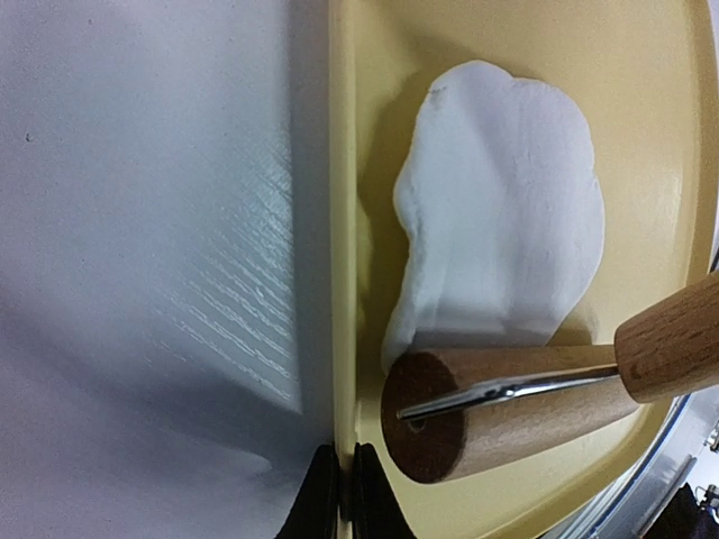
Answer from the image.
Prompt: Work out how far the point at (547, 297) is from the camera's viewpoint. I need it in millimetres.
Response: 99 millimetres

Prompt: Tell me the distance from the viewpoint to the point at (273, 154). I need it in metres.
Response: 0.072 metres

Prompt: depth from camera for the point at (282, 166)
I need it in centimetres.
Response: 7.4 centimetres

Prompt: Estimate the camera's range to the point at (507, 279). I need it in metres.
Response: 0.091 metres

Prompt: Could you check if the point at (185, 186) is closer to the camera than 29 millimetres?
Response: No

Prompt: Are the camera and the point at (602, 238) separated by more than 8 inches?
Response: No

